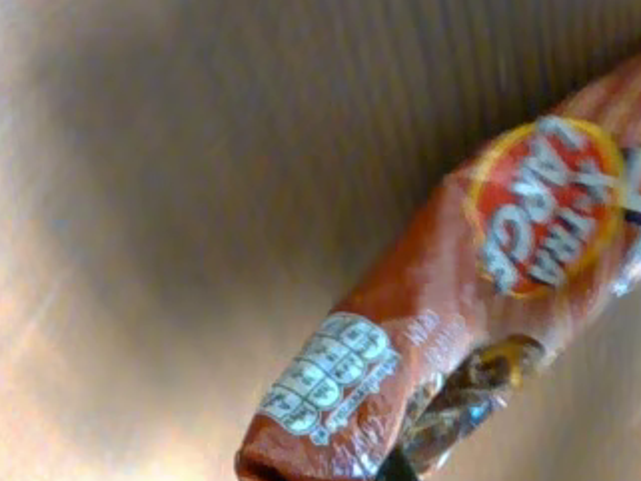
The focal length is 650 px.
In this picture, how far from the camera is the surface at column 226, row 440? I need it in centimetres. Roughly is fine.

14 cm

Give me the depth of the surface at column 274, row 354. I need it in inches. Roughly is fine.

5 in

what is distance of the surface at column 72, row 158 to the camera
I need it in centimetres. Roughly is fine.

9 cm

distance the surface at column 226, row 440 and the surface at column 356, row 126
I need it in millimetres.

71 mm

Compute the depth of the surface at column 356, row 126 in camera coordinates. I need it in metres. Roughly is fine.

0.11 m

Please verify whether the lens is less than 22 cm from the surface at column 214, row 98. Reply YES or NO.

YES

